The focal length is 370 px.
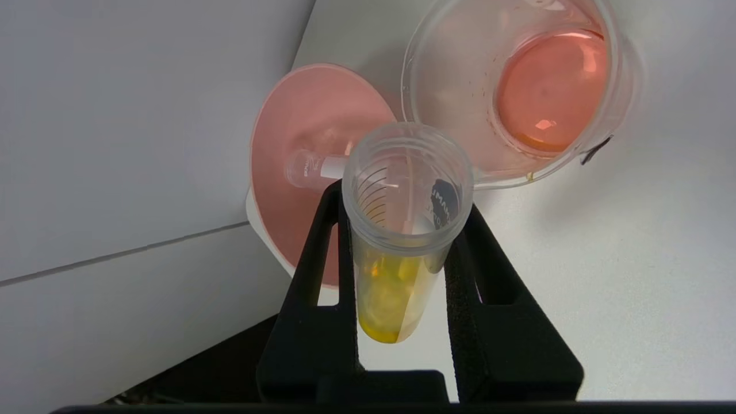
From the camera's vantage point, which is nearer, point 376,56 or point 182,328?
point 376,56

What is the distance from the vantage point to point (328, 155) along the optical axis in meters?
0.286

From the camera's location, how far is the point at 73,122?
25.3 centimetres

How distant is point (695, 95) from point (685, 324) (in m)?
0.121

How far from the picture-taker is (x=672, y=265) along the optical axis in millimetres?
199

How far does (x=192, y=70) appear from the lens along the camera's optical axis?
285 millimetres

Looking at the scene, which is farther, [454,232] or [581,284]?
[581,284]

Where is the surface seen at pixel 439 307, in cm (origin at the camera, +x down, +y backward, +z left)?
(8.4, -29.9, -6.1)

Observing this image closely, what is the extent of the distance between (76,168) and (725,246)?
0.410 m

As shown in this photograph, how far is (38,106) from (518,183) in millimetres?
286

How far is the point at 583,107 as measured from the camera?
20.9 cm

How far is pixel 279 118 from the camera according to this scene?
28.4 cm

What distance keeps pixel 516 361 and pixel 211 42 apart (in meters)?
0.299

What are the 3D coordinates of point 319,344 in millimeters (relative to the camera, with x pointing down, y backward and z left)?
(27, -72, 9)

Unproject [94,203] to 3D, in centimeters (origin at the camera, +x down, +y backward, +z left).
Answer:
(0.0, -30.3, 22.3)

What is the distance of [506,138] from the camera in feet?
0.773

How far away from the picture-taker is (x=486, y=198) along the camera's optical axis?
0.258 meters

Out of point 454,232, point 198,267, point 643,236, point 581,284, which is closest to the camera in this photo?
point 454,232

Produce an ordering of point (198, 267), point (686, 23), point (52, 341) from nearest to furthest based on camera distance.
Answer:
point (686, 23) < point (52, 341) < point (198, 267)

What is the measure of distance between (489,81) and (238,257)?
416mm

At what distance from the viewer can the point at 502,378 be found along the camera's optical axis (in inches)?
2.50

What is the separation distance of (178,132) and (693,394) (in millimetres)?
393

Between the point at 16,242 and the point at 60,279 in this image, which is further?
the point at 60,279
